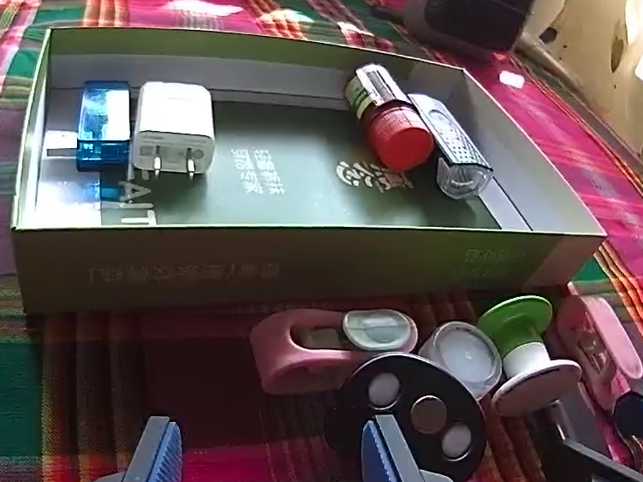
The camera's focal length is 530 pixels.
Which way should the green box at (162, 247) slide to reach the nearer side edge of the photo, right or left? left
Which way does the white charger travel if it's shoved inward, toward the photo's middle, right or left? right
